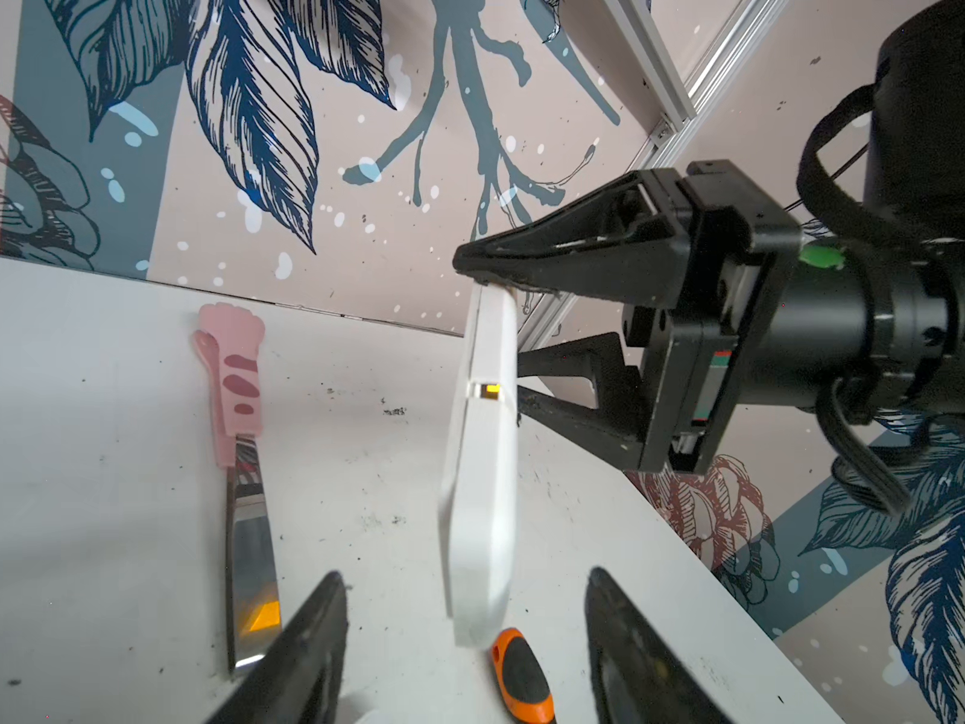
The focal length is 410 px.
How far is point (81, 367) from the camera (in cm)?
24.6
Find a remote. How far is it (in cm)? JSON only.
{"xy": [483, 477], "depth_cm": 9.1}
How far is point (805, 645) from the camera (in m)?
0.484
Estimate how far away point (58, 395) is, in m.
0.226
